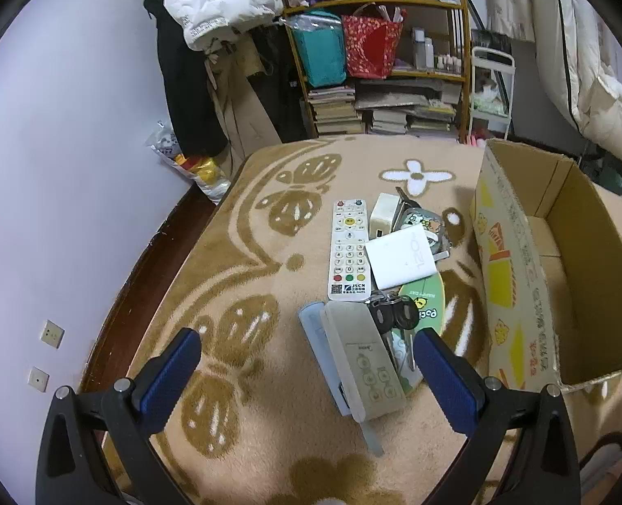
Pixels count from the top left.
Question: More than 0.4 metres between the camera and the bookshelf? (Use 'absent' if it's out of view.)
Answer: yep

Question: Find the depth of the point at 424,406.
Answer: 0.175 metres

Question: Locate a white card box and estimate the distance from the camera (m). (Use 'absent' if it's out of view.)
Answer: 403,257, 0.231 metres

Question: Point to a white TV remote. (Use 'absent' if it's out of view.)
Answer: 348,249

